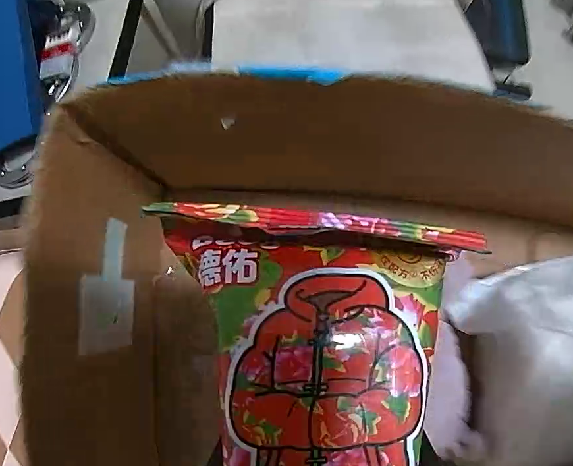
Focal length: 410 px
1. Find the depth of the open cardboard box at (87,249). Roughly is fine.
14 centimetres
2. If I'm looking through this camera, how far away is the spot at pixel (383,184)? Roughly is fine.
18 centimetres
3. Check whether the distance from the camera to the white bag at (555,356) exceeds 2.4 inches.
Yep
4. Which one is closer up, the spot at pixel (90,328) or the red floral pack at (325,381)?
The red floral pack at (325,381)
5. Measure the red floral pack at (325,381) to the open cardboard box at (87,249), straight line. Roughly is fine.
10 centimetres
